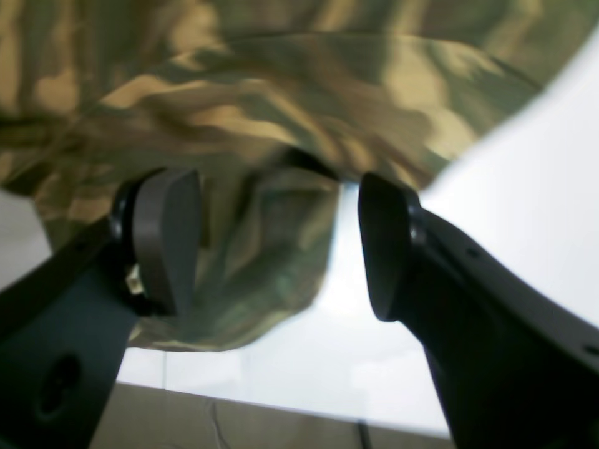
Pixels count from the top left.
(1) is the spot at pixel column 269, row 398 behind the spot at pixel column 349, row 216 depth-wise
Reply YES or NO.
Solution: YES
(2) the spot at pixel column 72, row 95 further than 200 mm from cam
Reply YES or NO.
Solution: NO
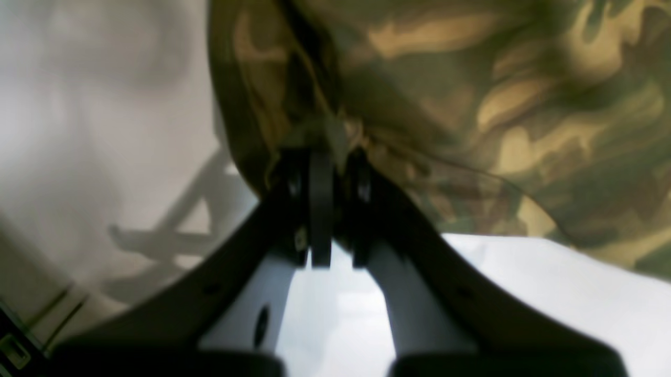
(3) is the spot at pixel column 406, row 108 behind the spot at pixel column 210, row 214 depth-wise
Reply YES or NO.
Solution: NO
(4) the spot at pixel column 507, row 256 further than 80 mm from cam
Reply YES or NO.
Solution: YES
